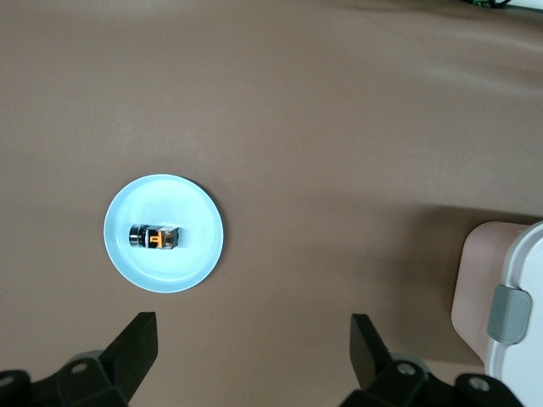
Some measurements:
Sideways, where's the blue plate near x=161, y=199 compared to the fingertips? In cm, please. Reply in plain English.
=> My estimate is 16.4 cm to the left.
Is the blue plate still farther away than 14 cm along the line the tool tip is pointing?
=> Yes
My camera shows the blue plate; should I move up or down in this frame to point straight at it? Reply in plain English.
=> Looks like up.
